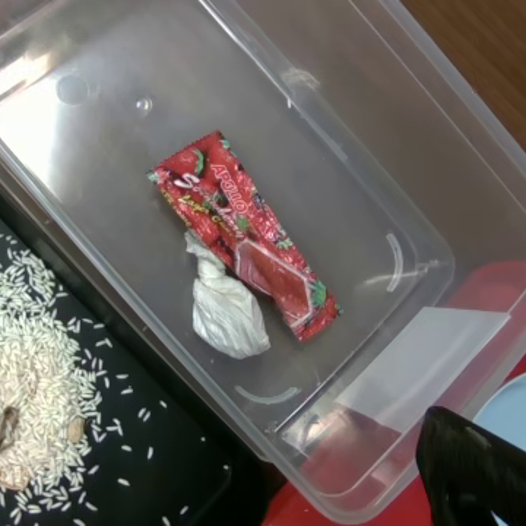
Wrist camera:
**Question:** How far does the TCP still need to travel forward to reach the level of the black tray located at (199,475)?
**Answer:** Still 12.3 centimeters.

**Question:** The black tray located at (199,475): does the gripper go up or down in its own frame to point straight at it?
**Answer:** Shift down.

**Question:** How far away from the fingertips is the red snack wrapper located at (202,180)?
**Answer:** It's 20.2 centimeters.

